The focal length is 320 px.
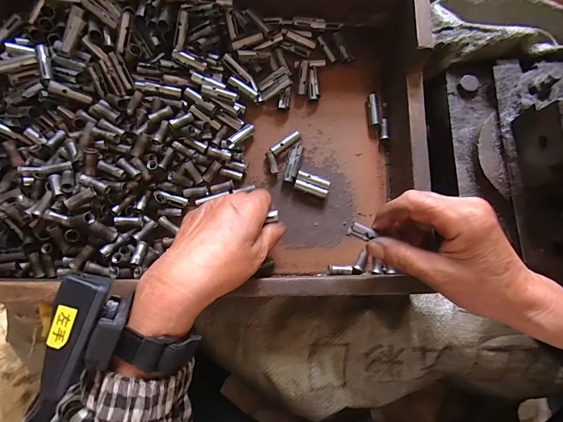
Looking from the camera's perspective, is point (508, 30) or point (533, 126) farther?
point (508, 30)

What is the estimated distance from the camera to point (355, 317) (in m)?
0.336

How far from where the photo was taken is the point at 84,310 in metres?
0.196

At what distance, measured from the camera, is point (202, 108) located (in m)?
0.339

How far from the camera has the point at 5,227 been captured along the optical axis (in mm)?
310

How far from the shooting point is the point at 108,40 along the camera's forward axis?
1.046 ft

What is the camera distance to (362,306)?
34.2 cm

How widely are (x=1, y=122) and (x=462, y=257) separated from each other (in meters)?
0.433

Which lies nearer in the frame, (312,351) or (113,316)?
(113,316)

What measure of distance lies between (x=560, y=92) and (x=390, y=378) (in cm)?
34.0

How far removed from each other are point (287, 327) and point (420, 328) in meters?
0.138

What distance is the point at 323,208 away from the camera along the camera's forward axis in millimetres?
349

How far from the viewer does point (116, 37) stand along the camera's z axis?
1.050 feet

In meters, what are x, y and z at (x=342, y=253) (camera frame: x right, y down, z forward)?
(0.066, 0.047, 0.343)

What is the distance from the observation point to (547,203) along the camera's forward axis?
29.5cm

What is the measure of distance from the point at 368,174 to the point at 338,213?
5.8 centimetres

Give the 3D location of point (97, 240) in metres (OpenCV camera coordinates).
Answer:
(-0.174, 0.028, 0.298)

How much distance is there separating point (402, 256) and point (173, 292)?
0.549 ft

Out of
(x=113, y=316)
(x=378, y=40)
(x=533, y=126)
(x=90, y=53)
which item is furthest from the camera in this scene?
(x=378, y=40)

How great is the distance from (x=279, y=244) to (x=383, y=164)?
0.496 feet

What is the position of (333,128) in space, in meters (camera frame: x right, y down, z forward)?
(0.061, -0.096, 0.366)

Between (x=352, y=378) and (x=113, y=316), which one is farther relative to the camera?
(x=352, y=378)

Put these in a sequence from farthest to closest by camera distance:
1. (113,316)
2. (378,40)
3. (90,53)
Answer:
(378,40) → (90,53) → (113,316)
